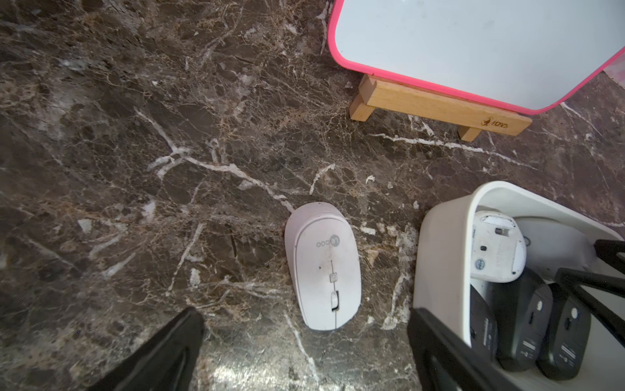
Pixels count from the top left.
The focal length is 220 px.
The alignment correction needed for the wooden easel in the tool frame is 0.064m to the right and 0.076m up.
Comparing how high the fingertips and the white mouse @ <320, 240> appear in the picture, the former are lower.
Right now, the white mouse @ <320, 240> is 0.078m from the gripper tips.
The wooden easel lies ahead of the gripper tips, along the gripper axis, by 0.135m.
